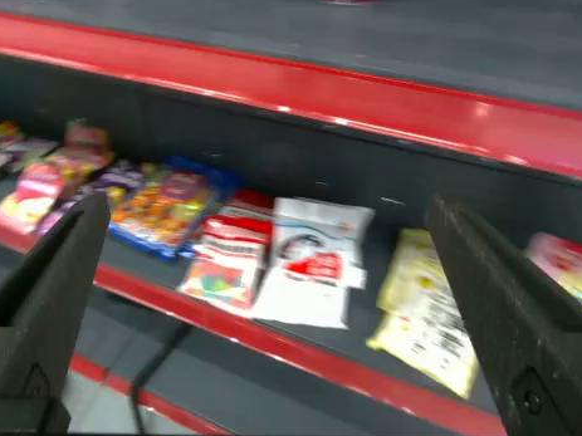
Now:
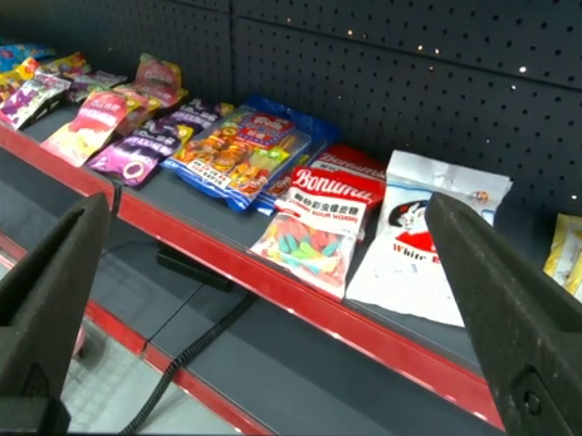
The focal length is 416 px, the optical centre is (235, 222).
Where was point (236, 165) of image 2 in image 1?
[161, 220]
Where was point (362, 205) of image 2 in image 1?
[258, 244]
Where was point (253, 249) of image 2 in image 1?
[178, 288]
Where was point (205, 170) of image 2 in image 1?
[135, 228]
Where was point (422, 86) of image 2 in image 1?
[295, 144]
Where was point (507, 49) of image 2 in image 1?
hidden
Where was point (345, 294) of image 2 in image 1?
[251, 315]
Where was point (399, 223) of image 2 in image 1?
[284, 255]
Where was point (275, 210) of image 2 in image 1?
[194, 255]
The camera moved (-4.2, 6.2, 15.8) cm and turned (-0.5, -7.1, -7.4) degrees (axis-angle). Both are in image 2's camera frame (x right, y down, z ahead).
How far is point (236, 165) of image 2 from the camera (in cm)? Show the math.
In image 1: (161, 220)
Lens distortion: small
Corrected for the turn = (161, 220) rotated by (0.5, 7.1, 7.4) degrees = (214, 210)
Shift in y = 210 - 165 = 45 px
Pixels from centre = 210 - 222 = -12 px
Depth = (focal length * move down - pixels from centre * move ahead) / shift = (416 * 6.2 - (-12) * 15.8) / 45 = (2579.2 - (-189.6)) / 45 = 2768.8 / 45 = 61.5 cm
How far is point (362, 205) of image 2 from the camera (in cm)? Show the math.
In image 1: (258, 244)
Lens distortion: small
Corrected for the turn = (258, 244) rotated by (0.5, 7.1, 7.4) degrees = (307, 247)
Shift in x = 307 - 362 = -55 px
Pixels from centre = 307 - 235 = 72 px
Depth = (focal length * move right - pixels from centre * move ahead) / shift = (416 * (-4.2) - 72 * 15.8) / (-55) = (-1747.2 - 1137.6) / (-55) = -2884.8 / (-55) = 52.5 cm
